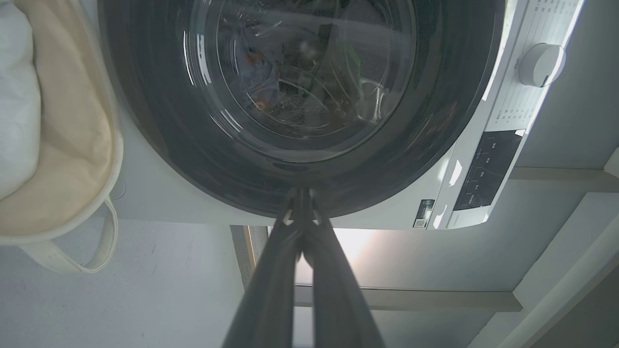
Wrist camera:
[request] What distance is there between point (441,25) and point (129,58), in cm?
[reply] 41.2 cm.
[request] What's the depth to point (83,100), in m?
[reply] 0.339 m.
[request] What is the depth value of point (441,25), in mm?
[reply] 292 mm.
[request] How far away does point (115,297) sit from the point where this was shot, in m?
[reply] 0.617 m.
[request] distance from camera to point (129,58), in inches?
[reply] 12.4 in.
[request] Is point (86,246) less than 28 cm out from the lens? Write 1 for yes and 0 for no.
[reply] 0
